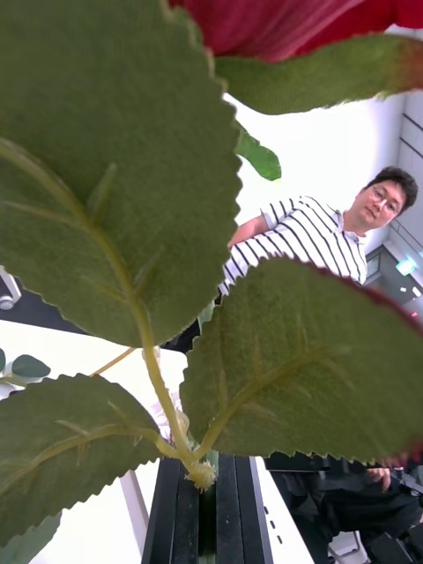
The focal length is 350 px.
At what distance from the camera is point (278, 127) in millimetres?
2469

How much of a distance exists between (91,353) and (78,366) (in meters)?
0.049

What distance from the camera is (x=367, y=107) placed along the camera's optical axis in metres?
2.826

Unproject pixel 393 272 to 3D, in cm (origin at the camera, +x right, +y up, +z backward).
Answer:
(255.9, 13.2, -478.5)

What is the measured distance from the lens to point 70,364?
56.8 cm

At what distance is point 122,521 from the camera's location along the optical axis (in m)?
0.465

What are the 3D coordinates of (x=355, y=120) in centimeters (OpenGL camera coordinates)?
(121.3, 135.0, -285.0)

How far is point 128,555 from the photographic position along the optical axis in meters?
0.441

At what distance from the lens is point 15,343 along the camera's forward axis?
50.0 cm

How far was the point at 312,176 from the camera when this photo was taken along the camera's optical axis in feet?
9.816

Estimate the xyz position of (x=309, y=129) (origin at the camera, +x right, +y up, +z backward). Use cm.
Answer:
(76.8, 117.0, -263.6)

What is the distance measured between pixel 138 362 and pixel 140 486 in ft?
0.911

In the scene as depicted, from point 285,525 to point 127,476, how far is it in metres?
0.330

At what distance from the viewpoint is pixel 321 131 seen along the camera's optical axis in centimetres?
272.1

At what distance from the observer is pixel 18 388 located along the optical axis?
45.3cm
